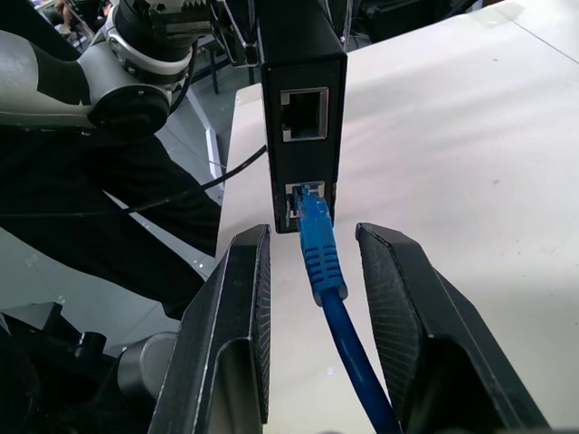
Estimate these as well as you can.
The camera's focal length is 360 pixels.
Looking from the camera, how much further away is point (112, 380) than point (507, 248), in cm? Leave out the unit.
13.9

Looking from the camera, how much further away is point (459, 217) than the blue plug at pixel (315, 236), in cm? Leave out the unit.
17.1

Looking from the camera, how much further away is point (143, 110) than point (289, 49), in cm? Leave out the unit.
19.6

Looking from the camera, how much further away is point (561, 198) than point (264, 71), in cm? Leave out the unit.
15.9

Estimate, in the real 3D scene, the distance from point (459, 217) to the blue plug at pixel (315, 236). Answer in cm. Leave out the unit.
21.1

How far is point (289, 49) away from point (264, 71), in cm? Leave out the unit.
0.8

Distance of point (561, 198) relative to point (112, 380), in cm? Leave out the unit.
44.0

